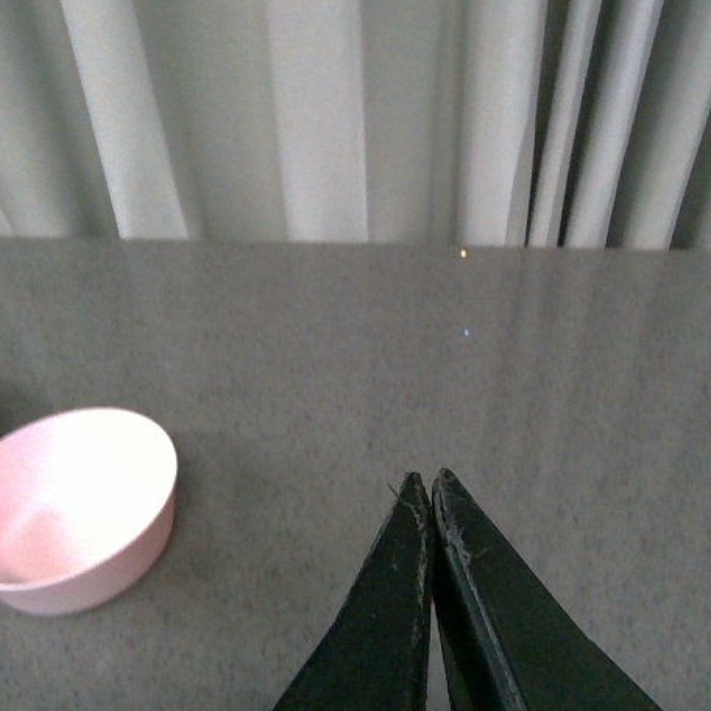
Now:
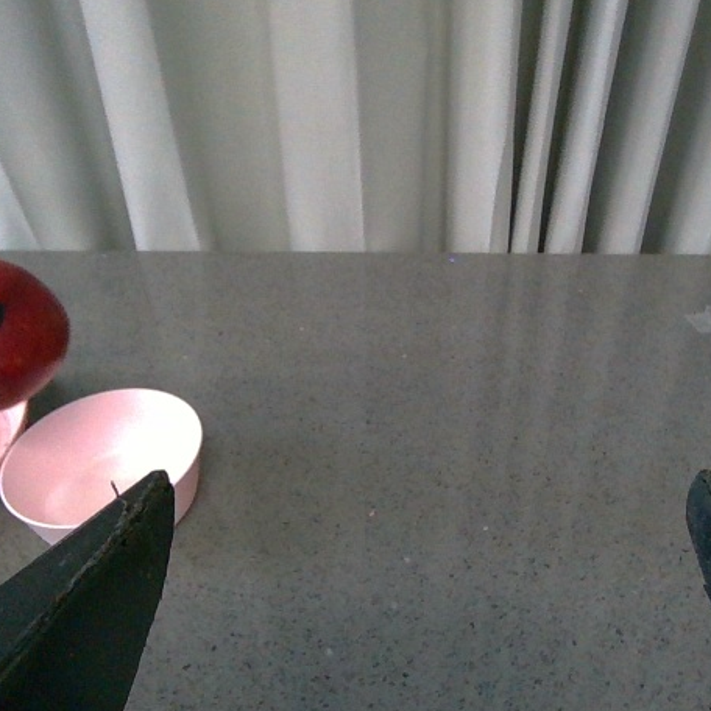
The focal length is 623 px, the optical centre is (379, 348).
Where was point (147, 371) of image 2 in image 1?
[123, 380]
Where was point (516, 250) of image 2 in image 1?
[535, 242]
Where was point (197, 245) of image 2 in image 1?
[185, 233]
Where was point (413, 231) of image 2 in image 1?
[422, 222]
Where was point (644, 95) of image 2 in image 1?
[685, 74]
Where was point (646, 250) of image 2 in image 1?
[677, 244]
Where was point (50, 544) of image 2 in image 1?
[2, 601]
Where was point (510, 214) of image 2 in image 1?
[529, 205]
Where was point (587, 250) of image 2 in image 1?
[612, 243]
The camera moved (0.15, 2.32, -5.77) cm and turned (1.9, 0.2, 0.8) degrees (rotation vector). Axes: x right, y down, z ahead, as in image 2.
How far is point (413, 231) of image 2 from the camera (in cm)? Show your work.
Match in image 1: (422, 222)
Lens distortion: small
Without the rotation = (422, 222) rotated by (-1.9, -0.2, -0.8) degrees = (418, 243)
Shift in y = 243 - 231 = 12 px
Pixels from centre = 243 - 348 = -105 px
Depth = (focal length * move down - pixels from centre * move ahead) / shift = (623 * 2.32 - (-105) * (-5.77)) / 12 = (1445.36 - 605.85) / 12 = 839.51 / 12 = 70.0 cm
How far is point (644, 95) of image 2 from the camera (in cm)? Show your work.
Match in image 1: (685, 74)
Lens distortion: small
Without the rotation = (685, 74) rotated by (-1.9, -0.2, -0.8) degrees = (674, 95)
Shift in x = 674 - 644 = 30 px
Pixels from centre = 674 - 379 = 295 px
Depth = (focal length * move right - pixels from centre * move ahead) / shift = (623 * 0.15 - 295 * (-5.77)) / 30 = (93.45 - (-1702.15)) / 30 = 1795.6 / 30 = 59.9 cm
